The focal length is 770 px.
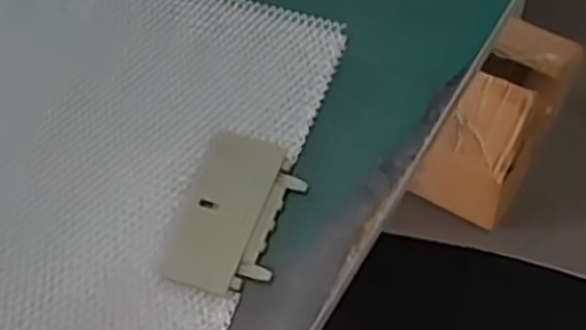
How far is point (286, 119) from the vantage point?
434 mm

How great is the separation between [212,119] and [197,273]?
90 mm

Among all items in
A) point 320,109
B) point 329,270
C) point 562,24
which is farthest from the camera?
point 562,24

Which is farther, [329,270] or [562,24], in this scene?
[562,24]

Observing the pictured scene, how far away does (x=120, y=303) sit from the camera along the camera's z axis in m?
0.399

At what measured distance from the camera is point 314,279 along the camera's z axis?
395 millimetres

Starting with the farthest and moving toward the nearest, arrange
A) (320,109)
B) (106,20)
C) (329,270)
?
(106,20) > (320,109) > (329,270)

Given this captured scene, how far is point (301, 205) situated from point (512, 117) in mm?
650

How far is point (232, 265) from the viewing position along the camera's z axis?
0.399 metres

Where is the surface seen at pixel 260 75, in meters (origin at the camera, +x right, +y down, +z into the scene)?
(-0.018, -0.052, 0.448)

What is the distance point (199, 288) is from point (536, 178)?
848mm

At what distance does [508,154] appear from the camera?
98.7 cm

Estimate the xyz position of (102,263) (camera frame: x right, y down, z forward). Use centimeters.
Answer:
(-9.7, 5.1, 41.0)

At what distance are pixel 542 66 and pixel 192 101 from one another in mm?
657

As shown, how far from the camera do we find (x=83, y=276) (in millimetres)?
408

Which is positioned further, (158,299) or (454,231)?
(454,231)

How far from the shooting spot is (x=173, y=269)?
15.84 inches

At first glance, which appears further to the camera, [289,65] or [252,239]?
[289,65]

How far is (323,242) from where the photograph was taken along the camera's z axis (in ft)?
1.323

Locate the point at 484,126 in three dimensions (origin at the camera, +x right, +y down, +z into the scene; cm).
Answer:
(25.2, -5.0, 99.5)

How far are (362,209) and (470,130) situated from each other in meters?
0.625

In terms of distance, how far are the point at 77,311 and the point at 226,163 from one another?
0.105 meters

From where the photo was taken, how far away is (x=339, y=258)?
1.310 ft
